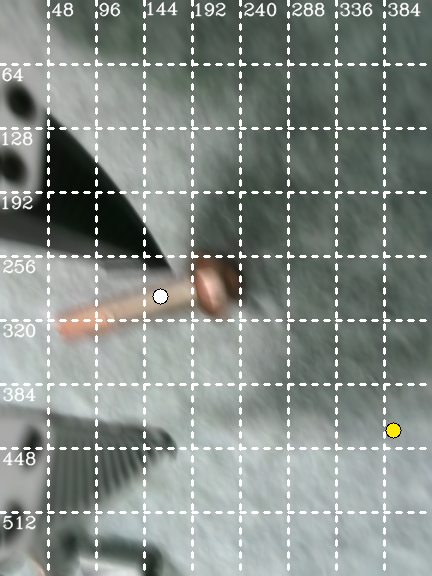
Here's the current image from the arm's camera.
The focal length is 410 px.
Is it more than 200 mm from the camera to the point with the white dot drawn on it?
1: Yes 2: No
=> 2
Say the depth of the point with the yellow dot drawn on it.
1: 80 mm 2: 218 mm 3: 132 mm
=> 3
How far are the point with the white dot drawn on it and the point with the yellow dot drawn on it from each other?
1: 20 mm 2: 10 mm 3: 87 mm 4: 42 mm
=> 3
